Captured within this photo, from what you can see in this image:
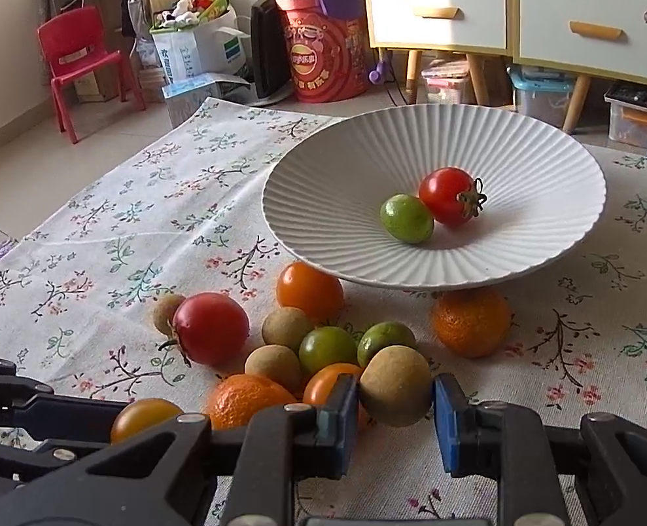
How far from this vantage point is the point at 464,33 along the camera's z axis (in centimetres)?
105.3

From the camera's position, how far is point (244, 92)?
5.007 ft

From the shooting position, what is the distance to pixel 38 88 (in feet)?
6.91

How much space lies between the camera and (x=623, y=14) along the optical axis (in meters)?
0.80

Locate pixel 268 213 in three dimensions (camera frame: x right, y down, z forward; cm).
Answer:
(-3.2, -2.8, 27.9)

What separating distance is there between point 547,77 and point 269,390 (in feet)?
3.88

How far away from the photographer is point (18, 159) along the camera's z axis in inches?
68.61

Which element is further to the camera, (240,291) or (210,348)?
(240,291)

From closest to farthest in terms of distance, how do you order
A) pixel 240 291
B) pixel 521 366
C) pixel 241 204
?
1. pixel 521 366
2. pixel 240 291
3. pixel 241 204

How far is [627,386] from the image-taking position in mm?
186

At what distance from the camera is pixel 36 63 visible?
2046mm

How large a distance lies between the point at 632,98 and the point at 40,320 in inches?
46.07

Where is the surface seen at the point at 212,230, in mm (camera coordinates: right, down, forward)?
(-80, -23, 347)

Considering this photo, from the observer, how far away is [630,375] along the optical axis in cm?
18.9

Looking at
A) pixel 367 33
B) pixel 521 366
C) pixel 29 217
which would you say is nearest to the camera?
pixel 521 366

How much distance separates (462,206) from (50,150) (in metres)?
1.90

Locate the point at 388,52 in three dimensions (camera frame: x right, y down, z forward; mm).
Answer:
(170, -593, 1278)

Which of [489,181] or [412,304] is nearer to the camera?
[412,304]

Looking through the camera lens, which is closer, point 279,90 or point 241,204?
point 241,204

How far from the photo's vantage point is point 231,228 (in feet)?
1.14

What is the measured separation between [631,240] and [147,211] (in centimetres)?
37.0

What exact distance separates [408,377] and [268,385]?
0.08m

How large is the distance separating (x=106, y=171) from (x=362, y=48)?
0.86m
